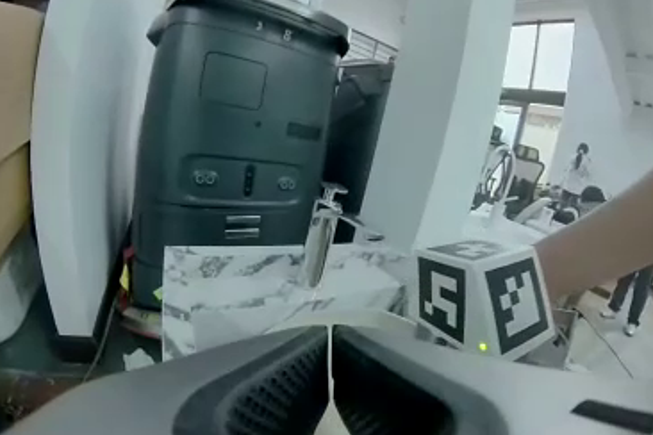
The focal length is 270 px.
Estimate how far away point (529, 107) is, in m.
4.714
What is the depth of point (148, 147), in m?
0.620
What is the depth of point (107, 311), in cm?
66.2
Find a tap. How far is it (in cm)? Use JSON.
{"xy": [318, 234], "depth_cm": 41.7}
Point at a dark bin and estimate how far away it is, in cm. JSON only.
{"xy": [243, 136], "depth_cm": 69.2}
